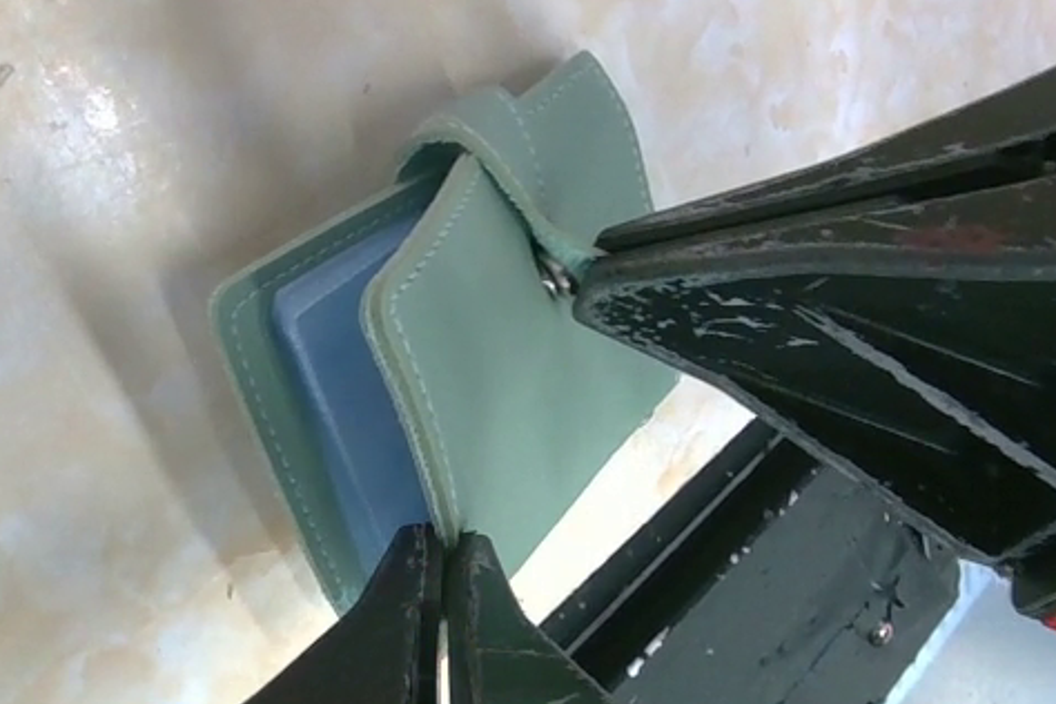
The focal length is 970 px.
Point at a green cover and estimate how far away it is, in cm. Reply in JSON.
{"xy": [526, 395], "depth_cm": 15.7}
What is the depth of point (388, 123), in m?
0.17
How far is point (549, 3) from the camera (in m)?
0.19
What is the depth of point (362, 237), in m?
0.15
